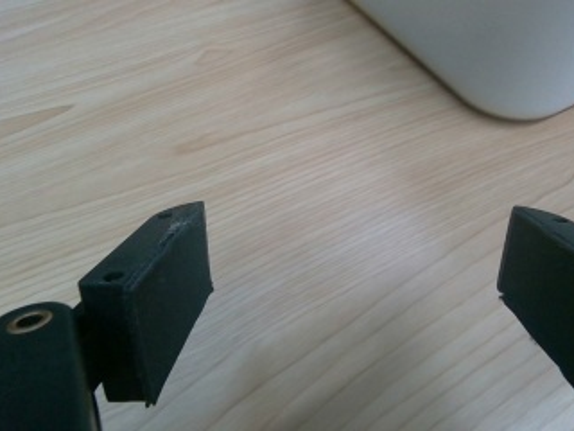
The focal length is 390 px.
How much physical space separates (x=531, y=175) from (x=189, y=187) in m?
0.14

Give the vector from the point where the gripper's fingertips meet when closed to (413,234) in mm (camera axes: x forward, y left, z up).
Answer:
(34, -30, 0)

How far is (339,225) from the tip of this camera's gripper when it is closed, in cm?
3.9

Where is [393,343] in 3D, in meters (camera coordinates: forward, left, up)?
(0.125, -0.035, -0.042)

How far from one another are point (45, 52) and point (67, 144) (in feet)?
0.25

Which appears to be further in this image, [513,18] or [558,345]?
[513,18]

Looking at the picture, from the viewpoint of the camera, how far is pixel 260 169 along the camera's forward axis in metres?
0.17

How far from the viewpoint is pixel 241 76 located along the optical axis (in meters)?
0.20

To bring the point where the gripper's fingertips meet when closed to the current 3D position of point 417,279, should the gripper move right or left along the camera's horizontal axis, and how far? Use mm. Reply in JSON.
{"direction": "right", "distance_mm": 28}

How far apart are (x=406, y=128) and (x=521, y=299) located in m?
0.11

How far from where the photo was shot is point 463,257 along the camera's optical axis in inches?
5.49

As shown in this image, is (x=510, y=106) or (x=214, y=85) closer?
(x=510, y=106)

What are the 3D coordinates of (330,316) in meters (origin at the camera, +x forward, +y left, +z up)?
(0.131, -0.015, -0.034)

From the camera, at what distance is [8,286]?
0.479 ft

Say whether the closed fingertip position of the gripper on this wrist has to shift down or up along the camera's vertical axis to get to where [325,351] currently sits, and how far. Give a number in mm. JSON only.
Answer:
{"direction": "down", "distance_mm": 36}

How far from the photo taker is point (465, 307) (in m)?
0.13

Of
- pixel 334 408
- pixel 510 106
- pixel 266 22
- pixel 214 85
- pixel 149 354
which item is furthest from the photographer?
pixel 266 22

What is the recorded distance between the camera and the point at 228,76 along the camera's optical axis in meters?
0.20

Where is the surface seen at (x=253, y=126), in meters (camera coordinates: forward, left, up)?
(0.183, 0.015, 0.041)

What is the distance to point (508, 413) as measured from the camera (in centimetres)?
11.1

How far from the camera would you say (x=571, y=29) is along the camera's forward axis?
13.0 centimetres

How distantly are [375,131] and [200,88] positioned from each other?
0.298 feet

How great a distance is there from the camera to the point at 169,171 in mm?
171

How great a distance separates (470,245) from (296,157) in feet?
0.26

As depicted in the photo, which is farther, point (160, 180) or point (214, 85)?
point (214, 85)

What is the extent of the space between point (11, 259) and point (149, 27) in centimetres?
15.0

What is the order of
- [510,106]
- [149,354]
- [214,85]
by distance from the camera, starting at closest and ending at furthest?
[149,354]
[510,106]
[214,85]
